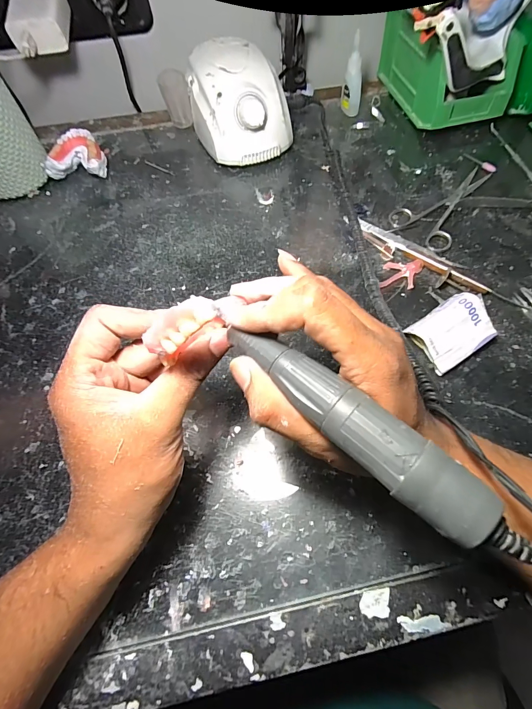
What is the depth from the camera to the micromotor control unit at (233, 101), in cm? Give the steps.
Opposite edges: (239, 38), (239, 166)
True size parallel to the image plane: about 15.4 cm
Apparent size = 166 - 38 = 128 px
Focal length: about 350 px
Depth = focal length * true size / apparent size = 350 * 15.4 / 128 = 42.1 cm
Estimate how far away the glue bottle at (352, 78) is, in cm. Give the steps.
Opposite edges: (359, 30), (347, 116)
True size parallel to the image plane: about 10.9 cm
Apparent size = sqrt((359 - 347)^2 + (116 - 30)^2) = 87 px
Depth = focal length * true size / apparent size = 350 * 10.9 / 87 = 43.9 cm
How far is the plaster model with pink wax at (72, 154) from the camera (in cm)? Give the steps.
Opposite edges: (44, 161), (107, 161)
True size parallel to the image plane: about 7.5 cm
Apparent size = 107 - 44 = 63 px
Depth = focal length * true size / apparent size = 350 * 7.5 / 63 = 41.7 cm
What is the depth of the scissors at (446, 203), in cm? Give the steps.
Opposite edges: (387, 231), (493, 172)
True size parallel to the image plane: about 13.5 cm
Apparent size = sqrt((493 - 387)^2 + (231 - 172)^2) = 121 px
Depth = focal length * true size / apparent size = 350 * 13.5 / 121 = 39.0 cm
